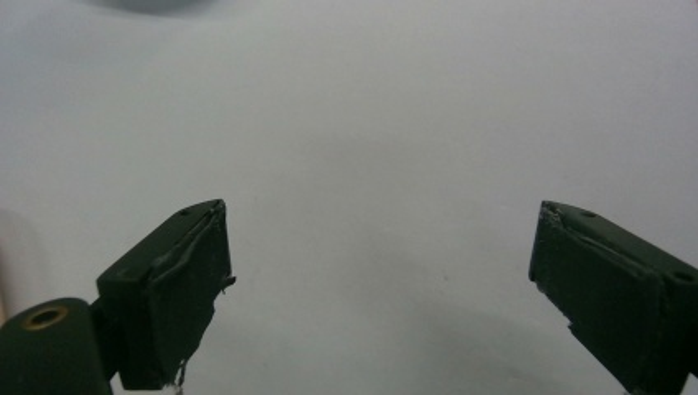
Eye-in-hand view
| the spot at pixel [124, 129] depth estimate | 20.0 centimetres |
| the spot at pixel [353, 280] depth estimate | 14.4 centimetres |
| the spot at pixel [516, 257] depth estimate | 14.4 centimetres |
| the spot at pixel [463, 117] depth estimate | 18.8 centimetres |
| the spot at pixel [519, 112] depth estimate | 18.7 centimetres |
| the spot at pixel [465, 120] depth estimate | 18.6 centimetres |
